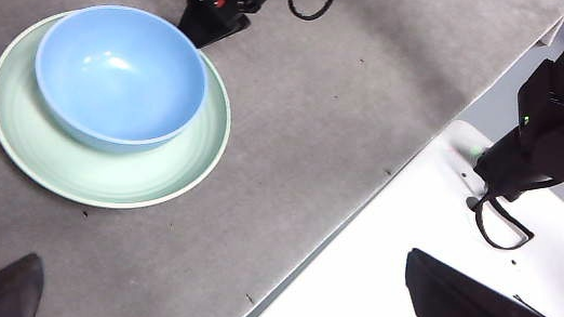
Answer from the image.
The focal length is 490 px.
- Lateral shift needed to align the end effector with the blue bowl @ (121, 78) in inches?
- left: 4.2 in
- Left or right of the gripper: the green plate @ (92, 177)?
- left
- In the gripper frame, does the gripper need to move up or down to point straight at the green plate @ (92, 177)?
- down
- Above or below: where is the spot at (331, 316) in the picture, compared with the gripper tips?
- below
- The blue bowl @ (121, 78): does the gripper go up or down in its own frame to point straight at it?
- down
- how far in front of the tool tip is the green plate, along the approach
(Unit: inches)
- about 11.6 in
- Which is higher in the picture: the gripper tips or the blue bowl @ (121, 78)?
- the blue bowl @ (121, 78)
